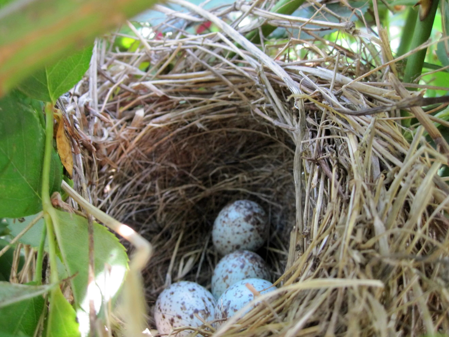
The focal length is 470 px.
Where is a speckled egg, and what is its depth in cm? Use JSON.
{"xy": [239, 298], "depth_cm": 13.0}
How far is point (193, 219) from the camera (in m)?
0.186
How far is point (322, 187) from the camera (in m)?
0.112
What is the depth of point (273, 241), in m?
0.180
